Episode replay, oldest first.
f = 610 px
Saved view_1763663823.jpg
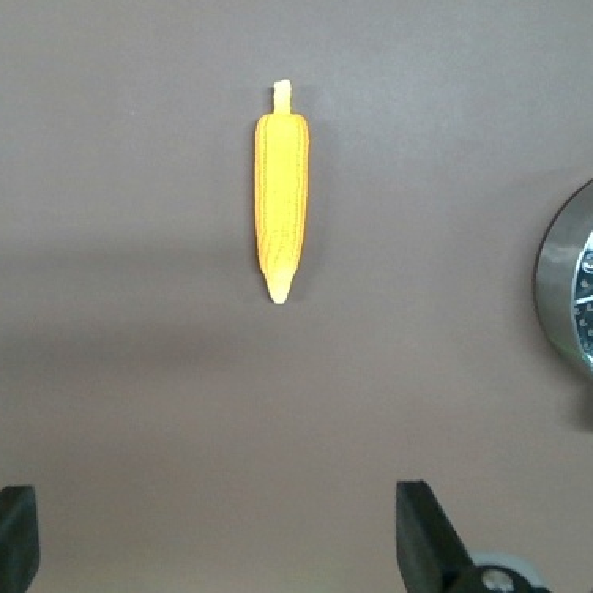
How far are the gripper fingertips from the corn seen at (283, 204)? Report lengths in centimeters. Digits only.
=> 41.9
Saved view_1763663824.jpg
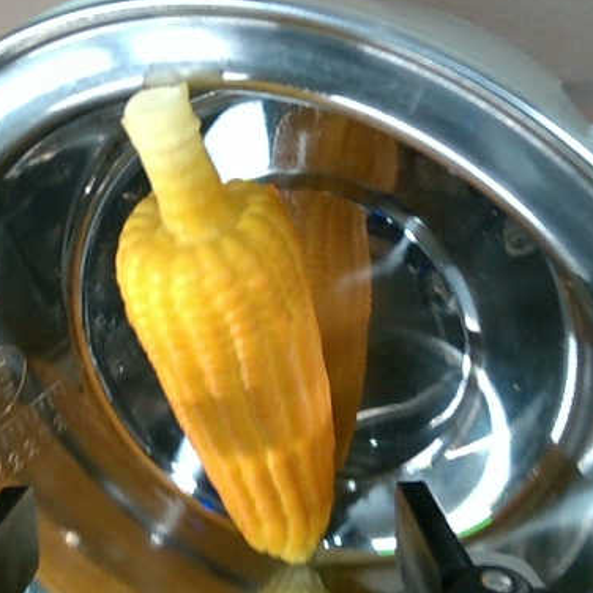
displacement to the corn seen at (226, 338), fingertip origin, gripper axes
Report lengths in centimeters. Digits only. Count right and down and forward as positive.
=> 0.2, -4.3, -0.4
